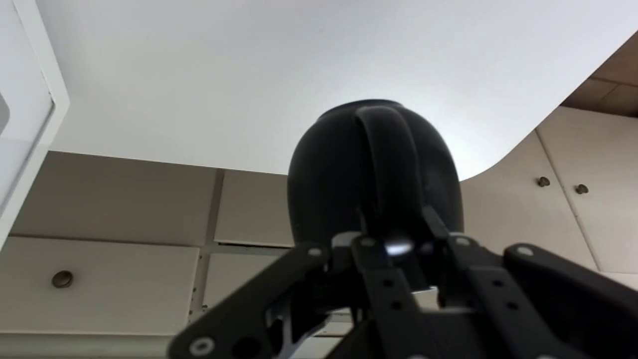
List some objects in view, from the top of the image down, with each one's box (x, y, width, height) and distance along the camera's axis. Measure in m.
- white drawer cabinet: [538, 108, 100, 165]; 1.131 m
- white drawer cabinet: [461, 132, 135, 137]; 0.991 m
- white cupboard: [215, 132, 381, 137]; 0.991 m
- white drawer cabinet: [11, 152, 204, 94]; 0.680 m
- white drawer cabinet: [215, 171, 79, 76]; 0.769 m
- white drawer cabinet: [0, 237, 198, 98]; 0.602 m
- white drawer cabinet: [203, 246, 235, 90]; 0.710 m

